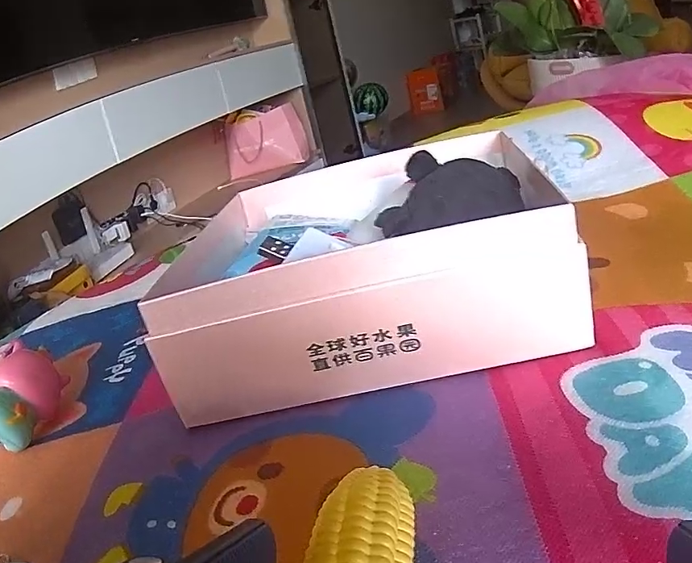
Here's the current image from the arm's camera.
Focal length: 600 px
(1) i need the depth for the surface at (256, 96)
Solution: 7.2 feet
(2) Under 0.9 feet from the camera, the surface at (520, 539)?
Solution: yes
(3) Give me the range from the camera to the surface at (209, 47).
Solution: 7.0 feet
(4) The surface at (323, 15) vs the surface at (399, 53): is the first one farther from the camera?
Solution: no
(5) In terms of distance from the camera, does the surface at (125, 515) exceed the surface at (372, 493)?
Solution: yes
